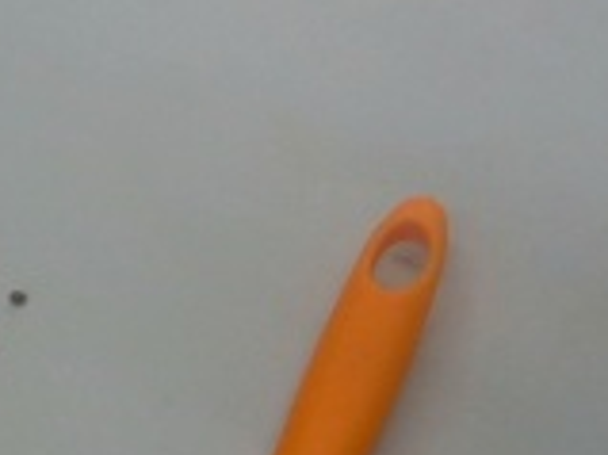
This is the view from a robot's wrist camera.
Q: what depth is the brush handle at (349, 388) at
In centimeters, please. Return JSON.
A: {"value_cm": 21.8}
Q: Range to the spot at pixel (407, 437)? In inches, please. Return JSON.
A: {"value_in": 8.9}
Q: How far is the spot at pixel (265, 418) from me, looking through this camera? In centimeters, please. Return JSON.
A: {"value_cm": 23.1}
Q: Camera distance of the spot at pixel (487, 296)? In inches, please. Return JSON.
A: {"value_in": 9.8}
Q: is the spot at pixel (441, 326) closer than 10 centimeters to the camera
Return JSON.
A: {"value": false}
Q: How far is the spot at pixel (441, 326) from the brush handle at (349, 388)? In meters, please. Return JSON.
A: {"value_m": 0.040}
